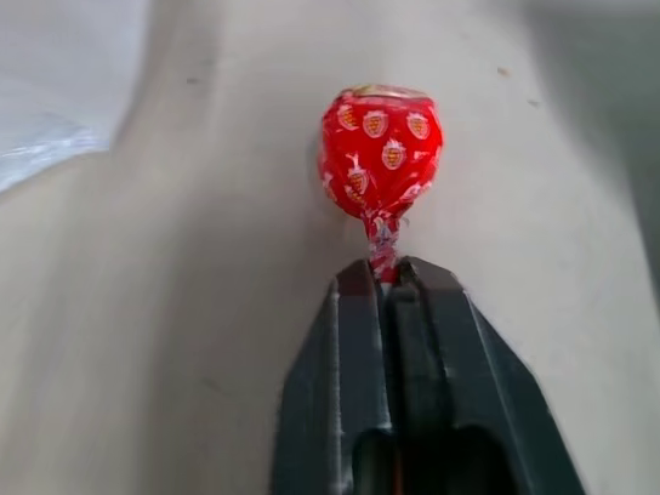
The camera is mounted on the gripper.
Need to know if the red lollipop near (x=381, y=147) is further from the camera than pixel (x=524, y=97).
(a) Yes (b) No
-> (b)
Tell me the distance from the camera to pixel (x=572, y=227).
(a) 6 cm (b) 3 cm (c) 11 cm
-> (c)
Estimate the real-world distance between the red lollipop near (x=381, y=147) and pixel (x=524, y=97).
(a) 4 cm (b) 3 cm (c) 8 cm (d) 5 cm
-> (d)
What's the camera's distance to pixel (x=119, y=169)?
(a) 35 cm (b) 11 cm (c) 20 cm (d) 62 cm
-> (b)
what depth is pixel (x=126, y=272) at
(a) 3 cm (b) 10 cm (c) 6 cm (d) 19 cm
-> (b)
